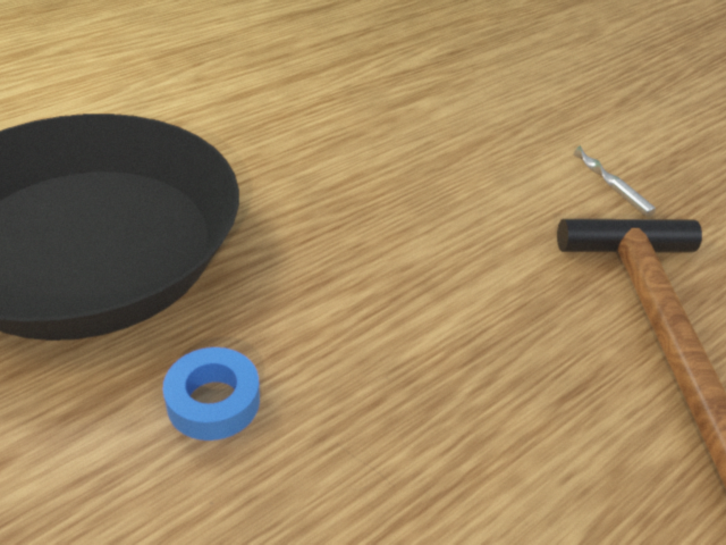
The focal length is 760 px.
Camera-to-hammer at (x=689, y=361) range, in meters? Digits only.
0.504
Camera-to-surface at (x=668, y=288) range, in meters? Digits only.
0.552
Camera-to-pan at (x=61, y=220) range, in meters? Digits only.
0.601
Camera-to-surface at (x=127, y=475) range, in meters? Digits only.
0.445
